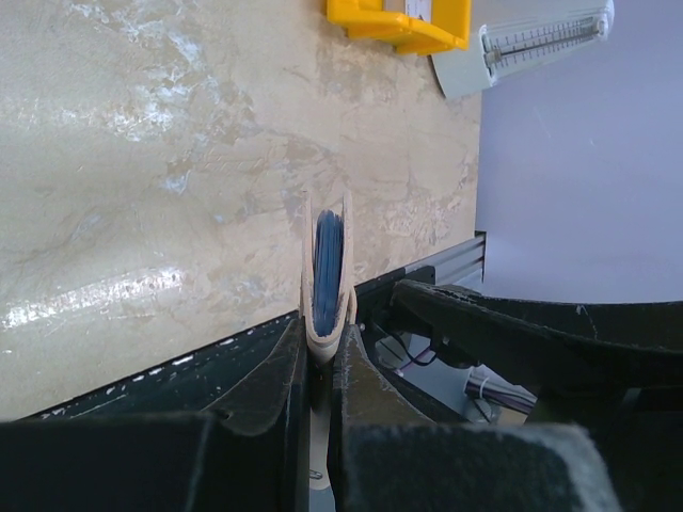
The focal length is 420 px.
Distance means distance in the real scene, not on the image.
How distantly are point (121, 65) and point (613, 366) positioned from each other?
32.4 centimetres

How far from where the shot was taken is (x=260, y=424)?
63 millimetres

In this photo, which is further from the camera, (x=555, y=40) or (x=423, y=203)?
(x=423, y=203)

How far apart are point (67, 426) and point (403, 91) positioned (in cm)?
55.2

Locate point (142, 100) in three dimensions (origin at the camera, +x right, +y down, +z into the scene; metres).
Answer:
(-0.145, -0.112, 0.291)

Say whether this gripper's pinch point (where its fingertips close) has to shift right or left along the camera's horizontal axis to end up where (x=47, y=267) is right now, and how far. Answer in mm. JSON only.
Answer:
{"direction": "left", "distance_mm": 184}

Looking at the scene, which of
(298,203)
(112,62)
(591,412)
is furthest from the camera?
(298,203)

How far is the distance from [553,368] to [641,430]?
3.3 centimetres

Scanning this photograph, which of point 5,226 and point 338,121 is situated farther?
point 338,121

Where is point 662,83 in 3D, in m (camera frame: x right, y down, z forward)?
(0.427, -0.239, 0.560)

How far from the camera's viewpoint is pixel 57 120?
0.26 metres

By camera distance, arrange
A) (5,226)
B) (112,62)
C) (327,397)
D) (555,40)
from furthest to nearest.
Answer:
1. (555,40)
2. (112,62)
3. (5,226)
4. (327,397)

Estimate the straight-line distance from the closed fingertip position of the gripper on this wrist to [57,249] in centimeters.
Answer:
21.7

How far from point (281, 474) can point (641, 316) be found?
0.12 meters

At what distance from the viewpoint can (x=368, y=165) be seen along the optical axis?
0.50 m

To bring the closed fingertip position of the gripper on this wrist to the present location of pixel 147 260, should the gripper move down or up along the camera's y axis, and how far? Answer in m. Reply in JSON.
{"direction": "up", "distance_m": 0.023}

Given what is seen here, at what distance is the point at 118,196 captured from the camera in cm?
28.9

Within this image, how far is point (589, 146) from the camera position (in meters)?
0.63

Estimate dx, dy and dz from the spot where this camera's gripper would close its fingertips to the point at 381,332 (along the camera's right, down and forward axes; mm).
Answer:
(51, 71, 397)

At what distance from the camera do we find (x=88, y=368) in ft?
0.95

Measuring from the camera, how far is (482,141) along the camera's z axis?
73.2cm

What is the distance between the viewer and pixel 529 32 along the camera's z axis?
0.50 m

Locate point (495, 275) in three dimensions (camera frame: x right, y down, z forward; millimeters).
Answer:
(277, 31, 780)

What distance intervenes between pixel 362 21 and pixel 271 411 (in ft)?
1.29

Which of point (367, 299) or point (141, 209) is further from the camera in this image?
point (367, 299)

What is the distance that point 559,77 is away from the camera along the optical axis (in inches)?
25.02

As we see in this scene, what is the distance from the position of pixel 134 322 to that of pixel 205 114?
17.0cm
